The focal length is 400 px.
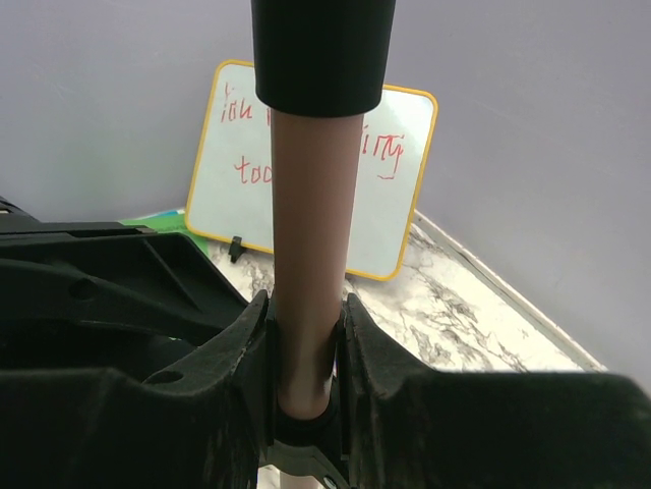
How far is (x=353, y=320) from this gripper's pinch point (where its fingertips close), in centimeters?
4.3

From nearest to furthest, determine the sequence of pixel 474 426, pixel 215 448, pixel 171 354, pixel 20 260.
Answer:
1. pixel 474 426
2. pixel 215 448
3. pixel 20 260
4. pixel 171 354

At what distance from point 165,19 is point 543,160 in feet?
1.897

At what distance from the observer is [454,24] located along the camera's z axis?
60.7cm

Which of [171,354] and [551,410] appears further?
[171,354]

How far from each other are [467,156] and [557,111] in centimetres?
16.2

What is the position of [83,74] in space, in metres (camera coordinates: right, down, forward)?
(-0.355, -0.250, 0.571)

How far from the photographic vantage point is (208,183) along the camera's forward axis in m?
0.627

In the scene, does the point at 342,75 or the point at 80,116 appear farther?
the point at 80,116

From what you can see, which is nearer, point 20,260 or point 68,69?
point 20,260

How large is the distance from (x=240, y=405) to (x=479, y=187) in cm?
64.4

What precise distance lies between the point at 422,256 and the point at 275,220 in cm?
61.1

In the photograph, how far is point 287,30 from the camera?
0.065m

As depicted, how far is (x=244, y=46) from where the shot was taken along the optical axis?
65.8 centimetres

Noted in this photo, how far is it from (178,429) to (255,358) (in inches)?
1.60

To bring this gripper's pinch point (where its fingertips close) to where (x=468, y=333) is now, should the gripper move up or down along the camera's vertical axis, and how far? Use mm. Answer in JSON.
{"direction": "down", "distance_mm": 100}

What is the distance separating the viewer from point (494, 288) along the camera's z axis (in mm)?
634

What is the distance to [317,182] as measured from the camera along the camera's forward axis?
0.260ft

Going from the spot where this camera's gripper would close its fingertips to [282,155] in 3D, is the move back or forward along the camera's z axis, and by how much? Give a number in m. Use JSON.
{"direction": "back", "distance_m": 0.071}

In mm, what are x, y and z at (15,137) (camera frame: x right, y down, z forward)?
(-457, -161, 575)

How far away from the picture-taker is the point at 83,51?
1.823 feet

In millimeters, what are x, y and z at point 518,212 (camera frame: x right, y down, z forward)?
(286, -53, 598)

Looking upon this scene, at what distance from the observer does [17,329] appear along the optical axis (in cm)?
13.6

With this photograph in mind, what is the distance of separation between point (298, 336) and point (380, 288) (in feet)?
1.677

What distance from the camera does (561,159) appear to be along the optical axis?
51.9 centimetres

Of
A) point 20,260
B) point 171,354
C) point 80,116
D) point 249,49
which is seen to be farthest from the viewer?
point 249,49

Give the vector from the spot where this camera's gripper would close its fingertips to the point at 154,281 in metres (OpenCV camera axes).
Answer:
(-0.070, -0.005, 0.024)
